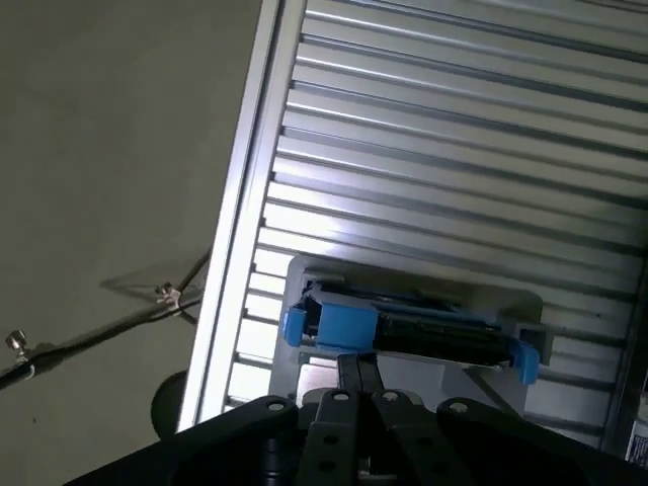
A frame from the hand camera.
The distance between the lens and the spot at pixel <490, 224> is 349 millimeters.
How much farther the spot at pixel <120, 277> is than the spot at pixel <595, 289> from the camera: 855 millimeters.
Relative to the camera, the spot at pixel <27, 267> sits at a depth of 1229 millimeters.
